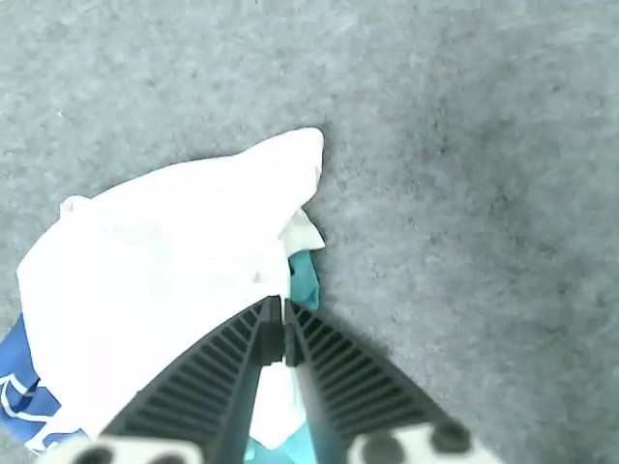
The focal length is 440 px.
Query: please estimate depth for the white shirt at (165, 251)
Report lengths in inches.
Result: I'd say 10.6 in.
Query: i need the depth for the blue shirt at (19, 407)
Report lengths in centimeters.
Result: Looks like 26.1 cm.
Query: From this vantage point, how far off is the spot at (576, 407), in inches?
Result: Roughly 10.4 in.
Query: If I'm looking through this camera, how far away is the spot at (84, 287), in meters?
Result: It's 0.257 m away.
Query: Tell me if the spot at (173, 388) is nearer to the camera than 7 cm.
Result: No.
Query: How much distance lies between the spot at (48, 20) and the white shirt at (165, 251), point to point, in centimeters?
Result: It comes to 25.7 cm.
